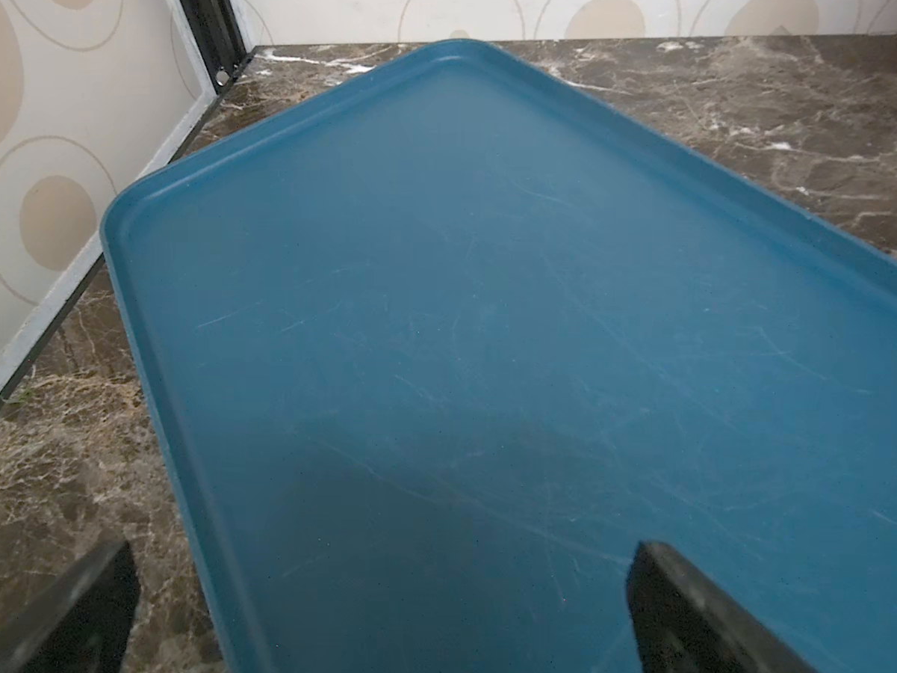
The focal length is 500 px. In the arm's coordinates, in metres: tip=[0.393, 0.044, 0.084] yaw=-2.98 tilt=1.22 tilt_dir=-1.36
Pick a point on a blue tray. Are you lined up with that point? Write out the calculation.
Blue tray: pixel (501, 348)
Where the gripper would land if lowered vertically: (415, 643)
Offset right in the image ≈ 0.039 m
Offset up in the image ≈ 0.093 m
Image right, in the arm's axes = (cos(yaw), sin(yaw)) = (cos(-2.98), sin(-2.98)) = (-0.987, -0.161)
Image up, in the arm's axes = (-sin(yaw), cos(yaw)) = (0.161, -0.987)
Move = offset right × image right + offset up × image up = 0.039 × (-0.987, -0.161) + 0.093 × (0.161, -0.987) = (-0.024, -0.098) m
Goal = tip + move = (0.393, 0.044) + (-0.024, -0.098) = (0.369, -0.054) m
Length of the move = √((-0.024)² + (-0.098)²) = 0.101 m
Lined up (within 0.02 m)? 0.101 ≥ 0.02, so no
